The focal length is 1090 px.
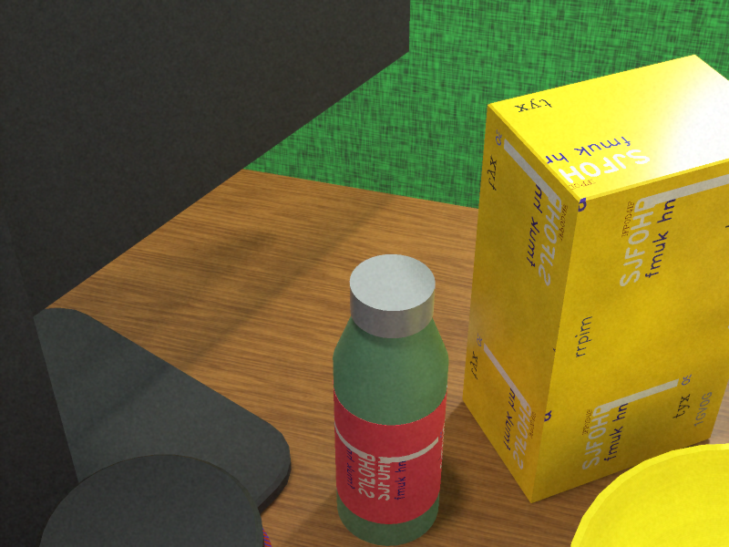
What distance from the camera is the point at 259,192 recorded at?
2.073 ft

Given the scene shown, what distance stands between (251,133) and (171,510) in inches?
8.53

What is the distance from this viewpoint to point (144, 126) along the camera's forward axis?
16.79 inches

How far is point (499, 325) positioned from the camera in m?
0.447

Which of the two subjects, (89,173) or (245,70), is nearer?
(89,173)

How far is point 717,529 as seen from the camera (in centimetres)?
44.1

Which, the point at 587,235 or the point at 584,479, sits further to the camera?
the point at 584,479

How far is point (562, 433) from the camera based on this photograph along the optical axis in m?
0.441

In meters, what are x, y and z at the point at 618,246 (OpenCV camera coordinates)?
(0.089, -0.009, 0.382)

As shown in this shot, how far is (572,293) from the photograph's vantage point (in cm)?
38.8

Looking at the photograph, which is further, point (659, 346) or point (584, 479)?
point (584, 479)

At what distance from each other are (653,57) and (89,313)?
0.421 m

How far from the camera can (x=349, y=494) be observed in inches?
17.28

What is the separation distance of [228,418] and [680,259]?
0.209m

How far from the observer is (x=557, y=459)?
0.452 m

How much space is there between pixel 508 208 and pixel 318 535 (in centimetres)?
15.8

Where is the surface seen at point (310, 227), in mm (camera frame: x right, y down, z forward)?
(-30, -26, 608)
